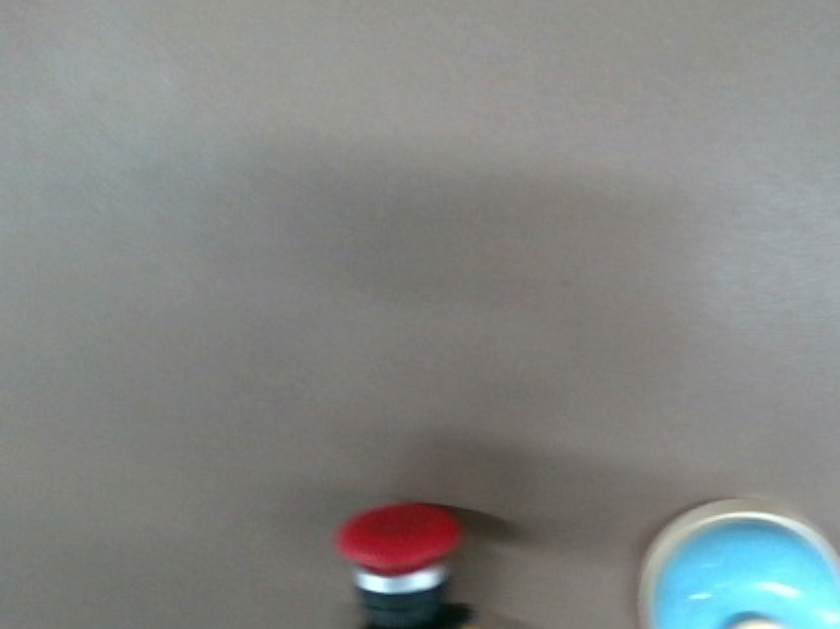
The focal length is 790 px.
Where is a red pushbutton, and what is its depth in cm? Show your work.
Pixel: (394, 540)
Edge pixels: (338, 549), (458, 529)
Size in the image = sqrt((458 - 338)^2 + (549 - 529)^2) = 122 px
Actual size: about 3.8 cm
Depth = focal length * actual size / size in the image = 790 * 3.8 / 122 = 24.6 cm
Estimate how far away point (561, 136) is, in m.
0.238
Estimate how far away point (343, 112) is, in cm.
24.5
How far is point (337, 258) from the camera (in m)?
0.255
